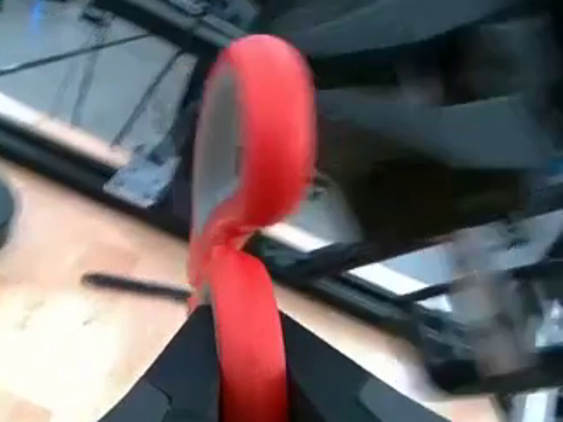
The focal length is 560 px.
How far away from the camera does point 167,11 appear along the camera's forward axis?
1.144 metres

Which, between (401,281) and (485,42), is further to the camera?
(401,281)

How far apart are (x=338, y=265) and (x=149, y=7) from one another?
802 mm

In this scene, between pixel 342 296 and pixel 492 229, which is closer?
pixel 492 229

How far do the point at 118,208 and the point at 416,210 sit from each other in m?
0.456

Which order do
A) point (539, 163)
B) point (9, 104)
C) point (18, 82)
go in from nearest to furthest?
point (539, 163), point (9, 104), point (18, 82)

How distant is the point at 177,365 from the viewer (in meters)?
0.076

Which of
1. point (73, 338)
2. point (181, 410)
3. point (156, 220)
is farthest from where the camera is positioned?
point (156, 220)

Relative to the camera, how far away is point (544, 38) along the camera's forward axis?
0.586 ft

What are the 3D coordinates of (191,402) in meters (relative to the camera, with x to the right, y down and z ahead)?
(-0.011, 0.023, 0.066)

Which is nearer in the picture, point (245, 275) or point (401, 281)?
point (245, 275)

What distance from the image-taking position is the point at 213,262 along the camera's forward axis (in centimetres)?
9.6

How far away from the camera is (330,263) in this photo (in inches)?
23.41

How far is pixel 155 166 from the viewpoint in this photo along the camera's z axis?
654 millimetres

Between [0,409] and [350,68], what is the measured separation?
274 mm

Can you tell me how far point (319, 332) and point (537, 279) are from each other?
1.270ft

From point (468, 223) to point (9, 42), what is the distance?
4.364 metres

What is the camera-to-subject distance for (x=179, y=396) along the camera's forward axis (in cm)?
6.7

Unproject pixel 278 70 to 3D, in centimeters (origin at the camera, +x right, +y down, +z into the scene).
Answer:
(-0.1, -2.1, 8.6)

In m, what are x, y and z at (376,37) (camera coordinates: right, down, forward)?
(0.023, -0.044, 0.148)

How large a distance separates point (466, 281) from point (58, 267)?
0.351 meters

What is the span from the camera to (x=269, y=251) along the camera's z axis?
23.89 inches

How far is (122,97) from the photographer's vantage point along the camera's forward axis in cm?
352.1
